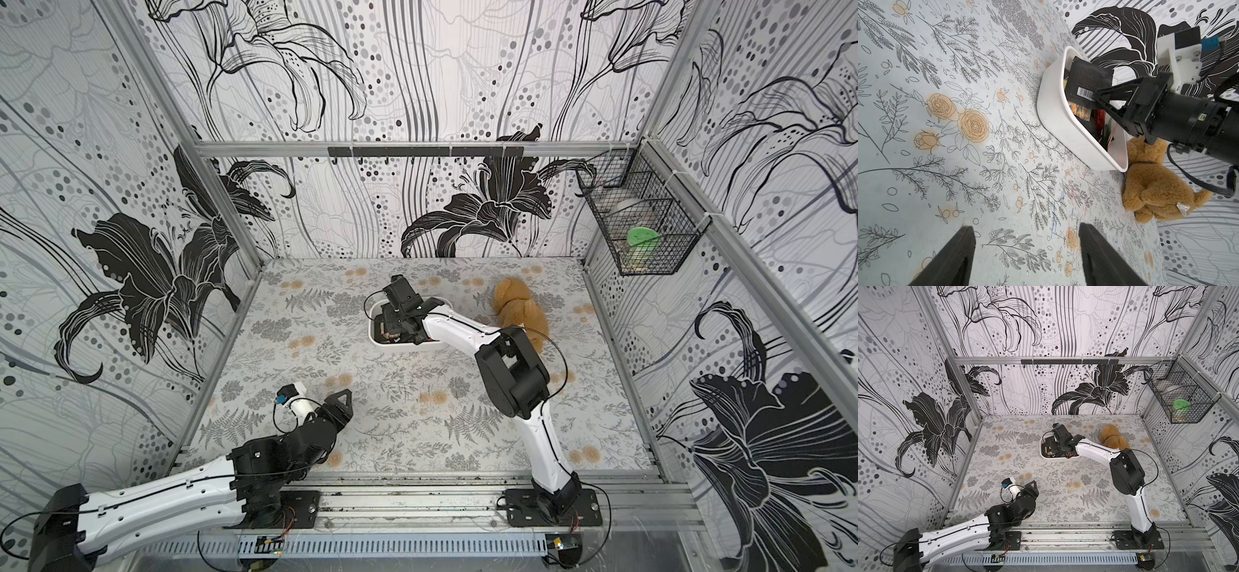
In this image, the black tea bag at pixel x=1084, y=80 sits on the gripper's right.
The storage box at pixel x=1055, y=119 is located 197 mm from the end effector's fingertips.
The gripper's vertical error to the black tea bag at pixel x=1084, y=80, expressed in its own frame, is 33 mm up.
